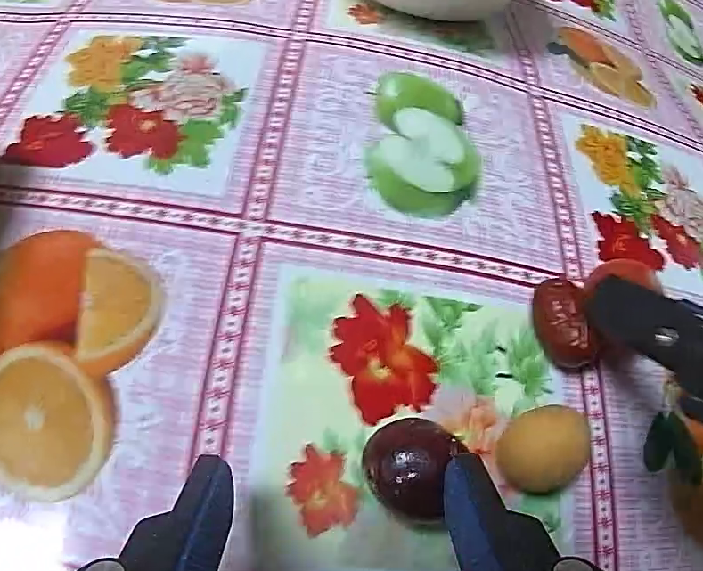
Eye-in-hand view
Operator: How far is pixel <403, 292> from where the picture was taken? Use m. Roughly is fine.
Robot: 0.18 meters from the camera.
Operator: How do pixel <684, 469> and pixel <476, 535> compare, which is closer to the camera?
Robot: It's pixel <476, 535>.
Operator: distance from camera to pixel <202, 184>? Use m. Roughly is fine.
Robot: About 0.19 meters.
